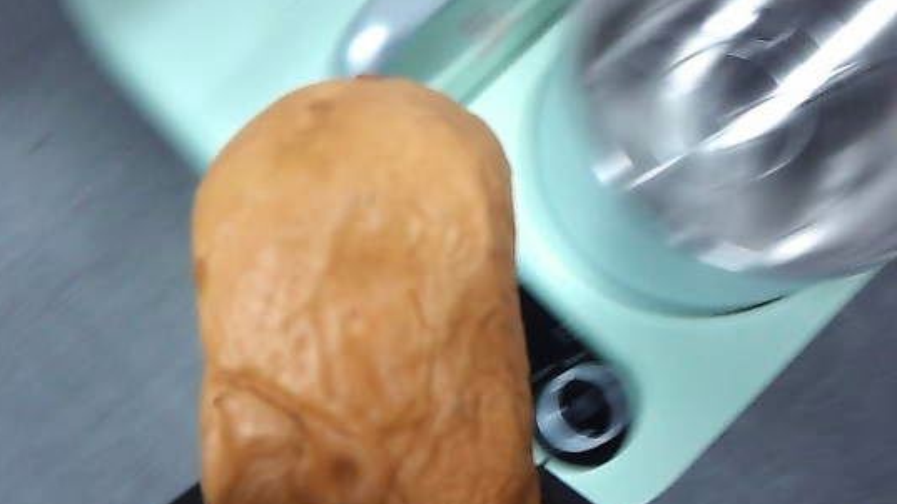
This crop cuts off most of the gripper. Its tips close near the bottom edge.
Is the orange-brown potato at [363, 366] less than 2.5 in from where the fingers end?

yep

